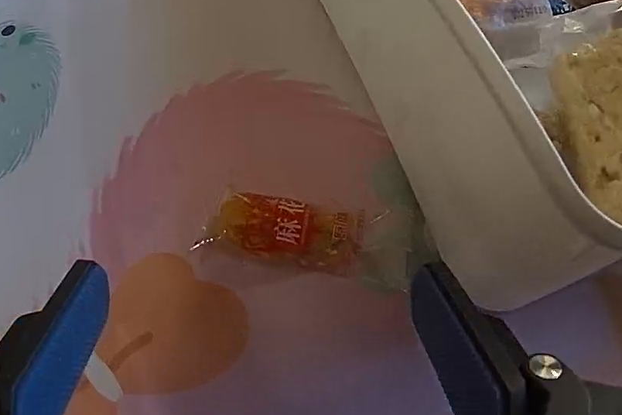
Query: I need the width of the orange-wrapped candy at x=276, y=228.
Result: Maybe 22mm.
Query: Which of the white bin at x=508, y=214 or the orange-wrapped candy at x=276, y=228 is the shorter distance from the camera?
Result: The white bin is nearer the lens.
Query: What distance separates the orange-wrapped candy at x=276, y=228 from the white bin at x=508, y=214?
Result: It comes to 75mm.
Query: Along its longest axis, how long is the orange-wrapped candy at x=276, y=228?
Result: I'd guess 52mm.
